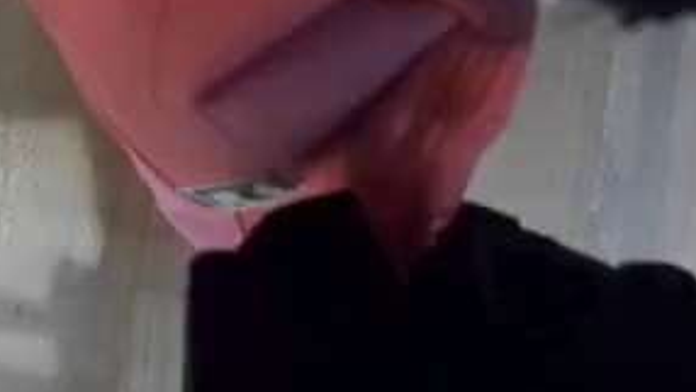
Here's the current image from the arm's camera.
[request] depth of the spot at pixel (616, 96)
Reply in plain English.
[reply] The camera sees the spot at pixel (616, 96) at a depth of 29.5 centimetres.
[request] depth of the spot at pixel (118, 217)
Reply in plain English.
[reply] The camera sees the spot at pixel (118, 217) at a depth of 24.9 centimetres.
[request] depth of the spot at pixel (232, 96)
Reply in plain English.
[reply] The camera sees the spot at pixel (232, 96) at a depth of 16.5 centimetres.
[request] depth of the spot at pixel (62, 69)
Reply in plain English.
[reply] The camera sees the spot at pixel (62, 69) at a depth of 24.1 centimetres.
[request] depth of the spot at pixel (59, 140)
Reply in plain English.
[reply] The camera sees the spot at pixel (59, 140) at a depth of 24.2 centimetres.
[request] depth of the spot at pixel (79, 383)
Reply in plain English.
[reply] The camera sees the spot at pixel (79, 383) at a depth of 24.8 centimetres.
